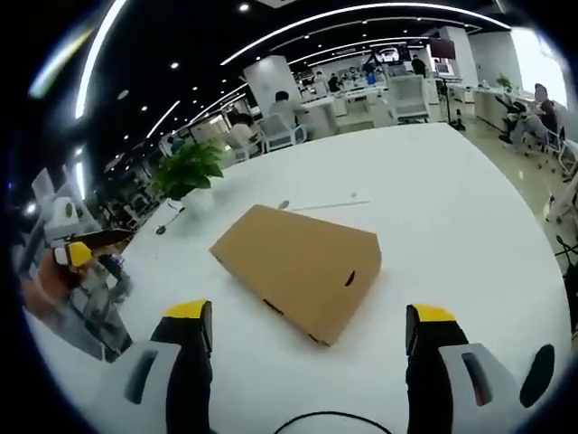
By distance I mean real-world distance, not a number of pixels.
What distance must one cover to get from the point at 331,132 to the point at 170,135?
202.08 inches

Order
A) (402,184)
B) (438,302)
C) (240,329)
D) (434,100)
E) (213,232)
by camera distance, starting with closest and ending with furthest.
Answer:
(438,302) → (240,329) → (402,184) → (213,232) → (434,100)

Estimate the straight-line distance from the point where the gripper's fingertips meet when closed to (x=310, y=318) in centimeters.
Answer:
8.1

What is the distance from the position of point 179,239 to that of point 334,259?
741 mm

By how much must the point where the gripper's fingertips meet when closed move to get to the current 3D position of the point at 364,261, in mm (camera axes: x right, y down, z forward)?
(70, -3, 106)

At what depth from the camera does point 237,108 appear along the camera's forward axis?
5040 mm

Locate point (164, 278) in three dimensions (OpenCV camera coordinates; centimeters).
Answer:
(-48.1, 20.4, 52.1)

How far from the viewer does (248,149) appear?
2.67 meters

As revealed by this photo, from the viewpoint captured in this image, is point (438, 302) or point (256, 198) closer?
point (438, 302)

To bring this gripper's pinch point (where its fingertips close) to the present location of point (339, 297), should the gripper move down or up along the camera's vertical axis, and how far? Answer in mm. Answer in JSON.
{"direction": "down", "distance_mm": 33}

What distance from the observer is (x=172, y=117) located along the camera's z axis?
14.455ft

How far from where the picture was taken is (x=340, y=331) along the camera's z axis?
0.24 meters

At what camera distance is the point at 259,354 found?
254 millimetres

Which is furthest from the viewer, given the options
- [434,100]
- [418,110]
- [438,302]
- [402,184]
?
[434,100]

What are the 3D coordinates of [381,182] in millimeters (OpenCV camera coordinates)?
(221, -107, 489)

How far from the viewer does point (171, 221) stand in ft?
3.13

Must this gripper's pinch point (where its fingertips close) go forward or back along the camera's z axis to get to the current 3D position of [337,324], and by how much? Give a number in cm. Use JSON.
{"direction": "forward", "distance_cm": 8.7}

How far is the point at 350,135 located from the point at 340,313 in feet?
2.95

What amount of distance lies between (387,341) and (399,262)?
13.9 centimetres

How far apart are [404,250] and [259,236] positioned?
266 mm

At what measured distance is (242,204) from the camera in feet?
2.28

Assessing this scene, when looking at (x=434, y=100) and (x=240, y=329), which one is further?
(x=434, y=100)

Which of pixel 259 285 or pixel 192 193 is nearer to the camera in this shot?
pixel 259 285

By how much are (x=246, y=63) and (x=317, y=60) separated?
2220 millimetres

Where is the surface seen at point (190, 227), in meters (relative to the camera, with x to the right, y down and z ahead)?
(-0.497, 0.029, 0.747)

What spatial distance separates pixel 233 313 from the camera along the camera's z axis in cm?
33.7

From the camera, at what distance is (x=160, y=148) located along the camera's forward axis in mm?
4560
